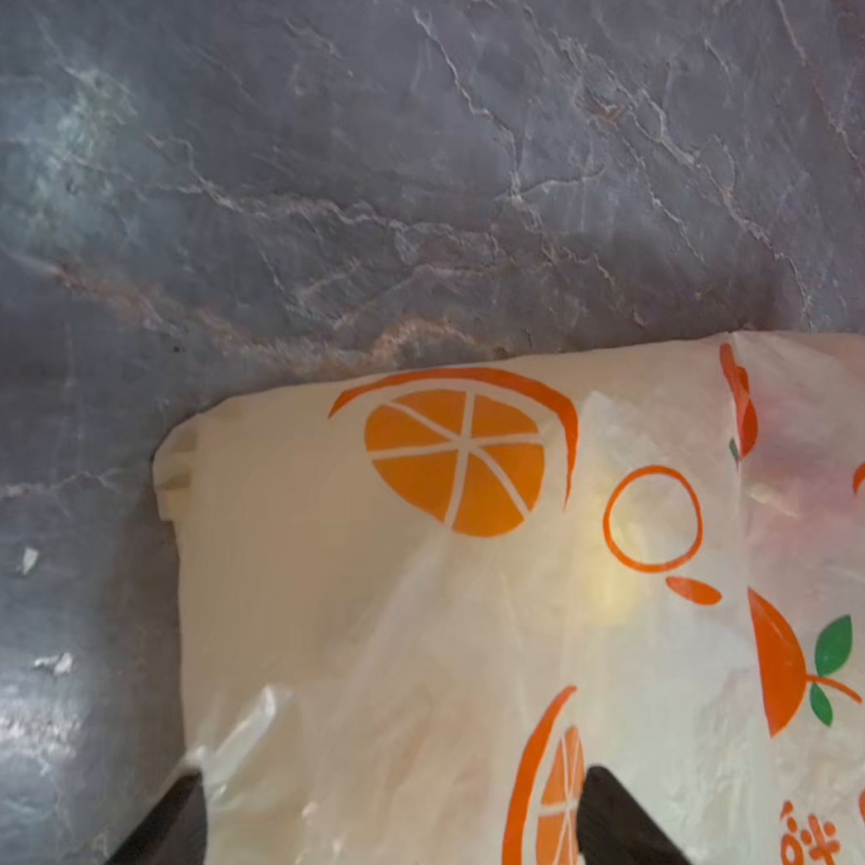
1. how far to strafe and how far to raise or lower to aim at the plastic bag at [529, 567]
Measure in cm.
right: 3.2 cm, up: 1.2 cm
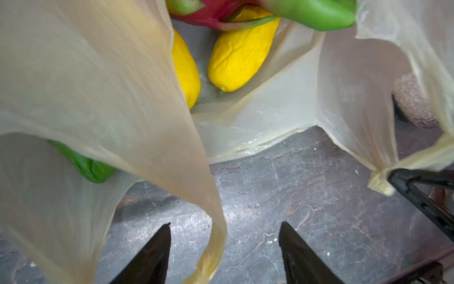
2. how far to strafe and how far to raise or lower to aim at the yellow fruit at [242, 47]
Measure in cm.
right: 1.4 cm, up: 9.3 cm
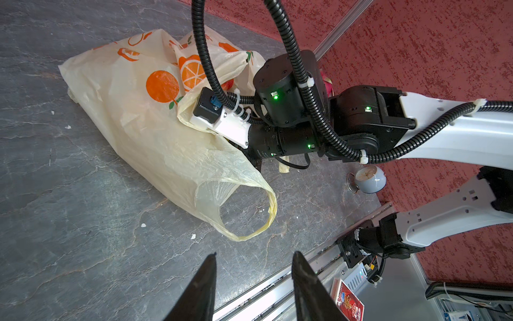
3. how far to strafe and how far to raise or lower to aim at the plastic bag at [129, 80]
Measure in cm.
left: 15.6 cm, up: 6.9 cm
